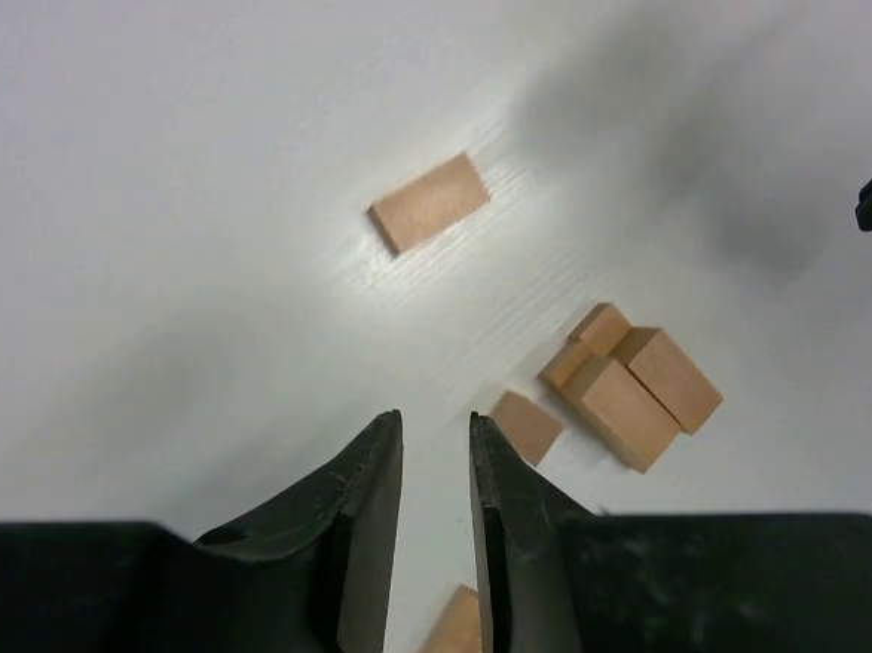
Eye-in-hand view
1. Is the left half of the image free of the tan wood block at pixel (630, 422)?
Yes.
2. To remove the tan wood block at pixel (630, 422) from the shot by discarding one half, left or right, which half goes?
Right.
